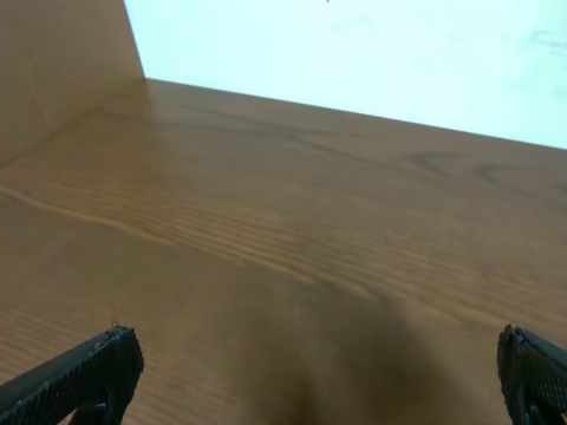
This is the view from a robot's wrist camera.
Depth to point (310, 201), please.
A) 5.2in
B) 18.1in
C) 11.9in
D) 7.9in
B
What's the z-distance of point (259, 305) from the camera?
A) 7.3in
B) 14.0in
B
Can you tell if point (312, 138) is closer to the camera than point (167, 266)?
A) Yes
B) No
B
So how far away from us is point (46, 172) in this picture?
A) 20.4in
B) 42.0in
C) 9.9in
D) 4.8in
A
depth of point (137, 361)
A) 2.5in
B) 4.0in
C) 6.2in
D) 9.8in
B
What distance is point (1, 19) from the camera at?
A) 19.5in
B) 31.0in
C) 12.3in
A
